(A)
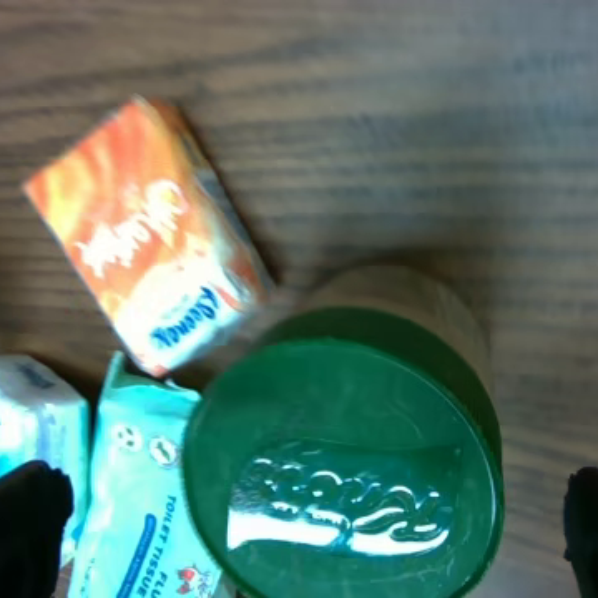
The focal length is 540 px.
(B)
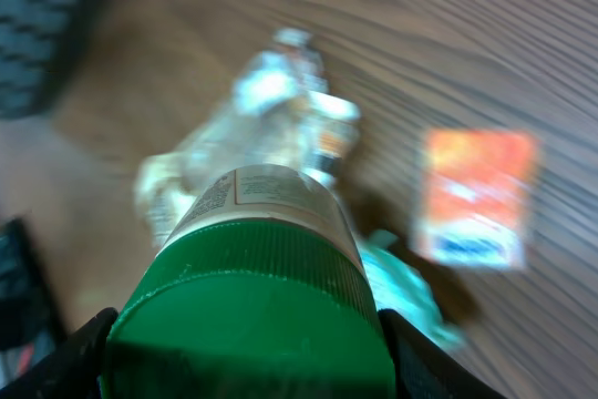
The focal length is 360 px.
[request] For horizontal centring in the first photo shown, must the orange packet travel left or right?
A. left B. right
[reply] B. right
